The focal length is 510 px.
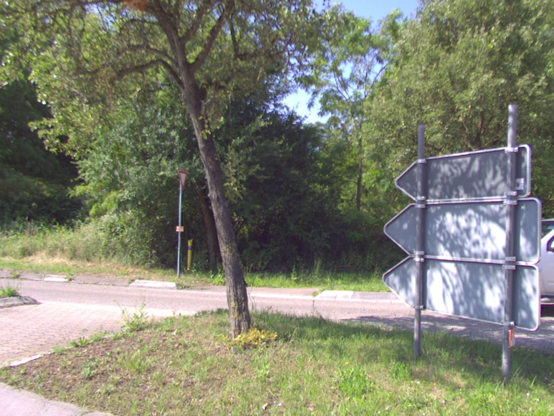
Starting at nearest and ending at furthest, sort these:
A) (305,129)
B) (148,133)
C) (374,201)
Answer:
(148,133), (305,129), (374,201)

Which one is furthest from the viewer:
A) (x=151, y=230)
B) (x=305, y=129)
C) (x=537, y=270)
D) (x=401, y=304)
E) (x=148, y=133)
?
(x=151, y=230)

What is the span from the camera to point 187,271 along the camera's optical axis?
55.6ft

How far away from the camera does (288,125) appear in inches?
719

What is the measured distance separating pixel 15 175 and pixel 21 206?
1839 millimetres

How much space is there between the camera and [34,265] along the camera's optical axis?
60.4ft

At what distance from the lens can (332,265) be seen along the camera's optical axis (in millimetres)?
17156

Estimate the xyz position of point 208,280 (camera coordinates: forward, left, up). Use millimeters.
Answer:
(14472, 1904, -1991)

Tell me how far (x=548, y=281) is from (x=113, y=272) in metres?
13.6

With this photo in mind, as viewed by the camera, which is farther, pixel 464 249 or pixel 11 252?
pixel 11 252

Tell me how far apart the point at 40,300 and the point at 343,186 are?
523 inches

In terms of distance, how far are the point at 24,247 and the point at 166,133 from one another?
321 inches

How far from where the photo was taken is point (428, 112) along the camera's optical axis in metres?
14.1

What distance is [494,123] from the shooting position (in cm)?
1296

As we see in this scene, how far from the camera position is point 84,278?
14507 mm

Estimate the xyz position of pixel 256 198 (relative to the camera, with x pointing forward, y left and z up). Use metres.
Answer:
(15.15, 0.59, 0.27)

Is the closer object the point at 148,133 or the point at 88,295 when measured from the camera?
the point at 88,295

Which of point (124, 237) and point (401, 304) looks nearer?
point (401, 304)

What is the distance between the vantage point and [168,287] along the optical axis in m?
13.0

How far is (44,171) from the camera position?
27.8m

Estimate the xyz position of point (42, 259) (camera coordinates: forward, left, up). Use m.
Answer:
(18.84, 8.41, -1.81)

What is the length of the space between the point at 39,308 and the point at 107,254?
10.4m

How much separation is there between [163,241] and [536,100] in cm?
1259
